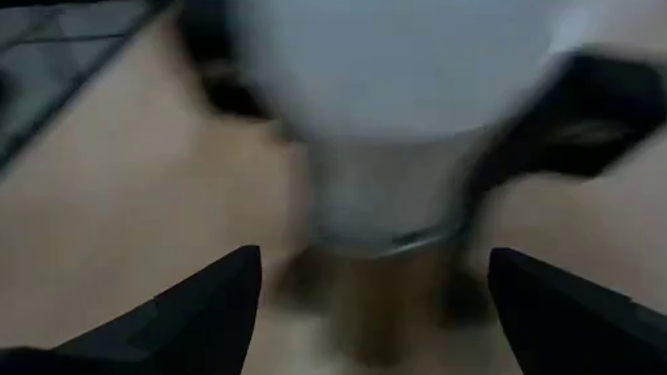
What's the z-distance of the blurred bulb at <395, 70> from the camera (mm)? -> ~71 mm
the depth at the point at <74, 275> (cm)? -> ~20.7 cm
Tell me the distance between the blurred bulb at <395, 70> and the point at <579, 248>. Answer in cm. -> ~17.3 cm
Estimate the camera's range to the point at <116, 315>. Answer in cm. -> ~18.8 cm
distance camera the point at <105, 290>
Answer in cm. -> ~19.9 cm
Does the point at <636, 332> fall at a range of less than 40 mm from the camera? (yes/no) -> no
